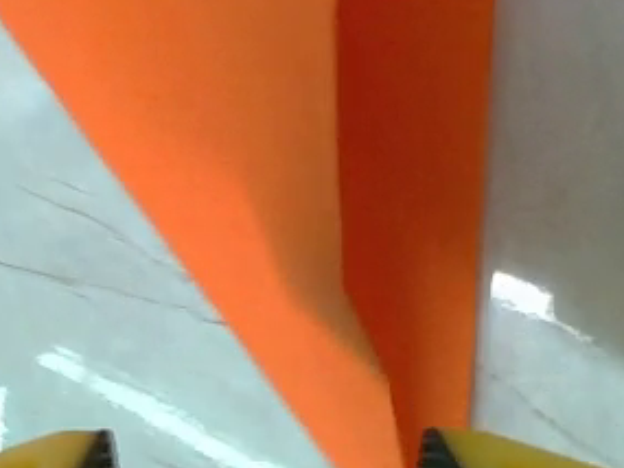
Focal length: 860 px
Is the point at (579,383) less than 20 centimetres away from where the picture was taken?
yes
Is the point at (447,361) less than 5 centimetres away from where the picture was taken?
no
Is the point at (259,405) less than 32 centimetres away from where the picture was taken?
yes
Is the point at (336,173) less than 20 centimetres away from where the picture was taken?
yes
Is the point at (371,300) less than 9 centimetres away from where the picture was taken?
no
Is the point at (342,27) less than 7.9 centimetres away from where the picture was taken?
no
